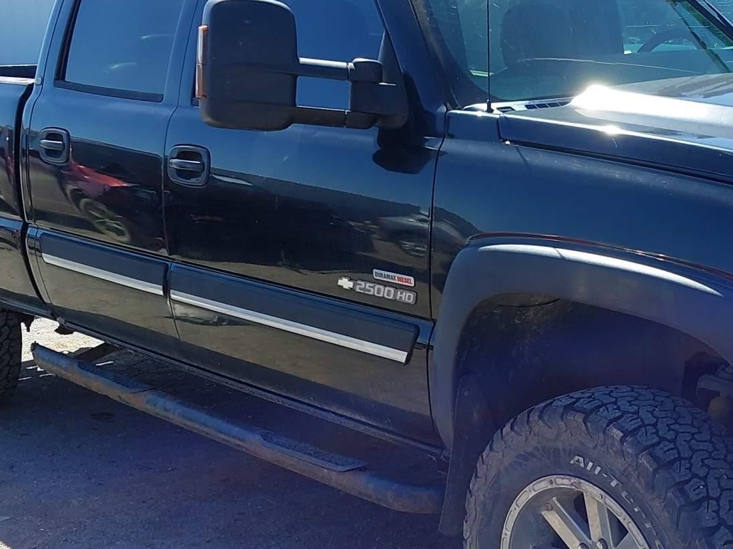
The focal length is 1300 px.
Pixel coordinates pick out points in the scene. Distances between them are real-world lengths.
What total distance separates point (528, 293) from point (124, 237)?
6.05ft

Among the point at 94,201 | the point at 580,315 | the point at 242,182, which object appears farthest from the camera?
the point at 94,201

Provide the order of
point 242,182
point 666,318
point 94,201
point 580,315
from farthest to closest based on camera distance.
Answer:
point 94,201
point 242,182
point 580,315
point 666,318

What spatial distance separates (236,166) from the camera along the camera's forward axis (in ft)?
12.5

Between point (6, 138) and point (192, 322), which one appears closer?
point (192, 322)

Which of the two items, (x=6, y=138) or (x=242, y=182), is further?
(x=6, y=138)

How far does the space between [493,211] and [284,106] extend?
605 millimetres

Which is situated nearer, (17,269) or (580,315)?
(580,315)

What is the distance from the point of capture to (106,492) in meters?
4.95

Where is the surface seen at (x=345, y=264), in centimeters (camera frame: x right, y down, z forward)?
(-5, -3, 344)

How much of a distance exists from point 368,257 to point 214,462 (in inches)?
83.5

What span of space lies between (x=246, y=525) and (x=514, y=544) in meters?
1.71

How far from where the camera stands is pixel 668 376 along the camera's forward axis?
2977 mm

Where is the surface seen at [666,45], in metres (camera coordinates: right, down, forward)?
(0.84, -0.64, 3.59)

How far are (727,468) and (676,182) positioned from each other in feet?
1.97

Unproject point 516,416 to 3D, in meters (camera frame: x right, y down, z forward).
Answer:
(0.36, 0.35, 3.12)

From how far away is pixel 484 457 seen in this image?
3.04 metres

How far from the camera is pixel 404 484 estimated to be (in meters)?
3.38

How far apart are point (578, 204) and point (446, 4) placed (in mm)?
875

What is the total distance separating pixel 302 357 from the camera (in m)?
3.68

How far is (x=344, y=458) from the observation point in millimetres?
3643

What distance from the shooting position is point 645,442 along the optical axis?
8.60ft

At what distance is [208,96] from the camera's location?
3161mm
